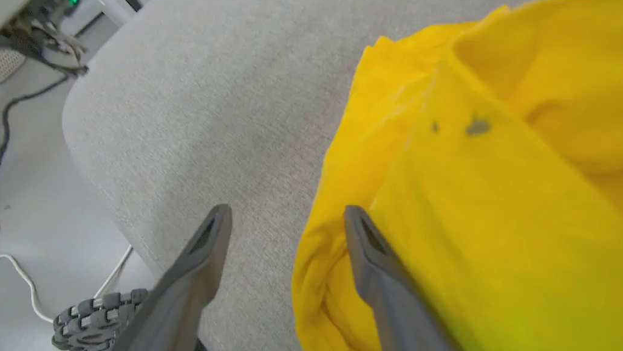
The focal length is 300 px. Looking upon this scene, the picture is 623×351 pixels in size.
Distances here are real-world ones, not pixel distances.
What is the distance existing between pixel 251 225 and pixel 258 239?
0.010 metres

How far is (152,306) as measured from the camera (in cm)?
6.7

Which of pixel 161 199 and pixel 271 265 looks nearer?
pixel 271 265

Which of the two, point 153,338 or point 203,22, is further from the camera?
point 203,22

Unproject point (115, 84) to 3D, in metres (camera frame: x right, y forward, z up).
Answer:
(-0.208, 0.301, 0.097)

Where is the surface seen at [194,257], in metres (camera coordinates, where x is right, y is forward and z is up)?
(-0.033, 0.083, -0.023)

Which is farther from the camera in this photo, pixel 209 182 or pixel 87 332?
pixel 87 332

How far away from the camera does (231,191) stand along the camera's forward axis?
19.6 centimetres

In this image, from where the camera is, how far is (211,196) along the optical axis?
20.1 cm

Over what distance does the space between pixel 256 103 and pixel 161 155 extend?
92mm

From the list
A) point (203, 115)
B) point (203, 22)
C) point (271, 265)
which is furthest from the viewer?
point (203, 22)

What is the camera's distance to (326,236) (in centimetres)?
11.7

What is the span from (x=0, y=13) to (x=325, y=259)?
13.3 cm

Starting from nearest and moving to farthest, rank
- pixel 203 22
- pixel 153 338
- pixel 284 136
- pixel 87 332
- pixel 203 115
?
1. pixel 153 338
2. pixel 284 136
3. pixel 203 115
4. pixel 203 22
5. pixel 87 332

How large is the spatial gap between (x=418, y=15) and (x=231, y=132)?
0.150 meters

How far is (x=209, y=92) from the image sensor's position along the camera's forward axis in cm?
23.8

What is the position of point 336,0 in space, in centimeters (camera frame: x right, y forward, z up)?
(1.9, 23.4, 13.6)

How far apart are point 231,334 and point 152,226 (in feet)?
0.333

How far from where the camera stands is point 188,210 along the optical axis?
0.204 m

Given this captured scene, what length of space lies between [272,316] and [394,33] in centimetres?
18.9

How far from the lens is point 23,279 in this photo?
2.512 ft

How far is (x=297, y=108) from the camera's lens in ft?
0.654

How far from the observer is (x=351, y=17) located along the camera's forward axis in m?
0.219
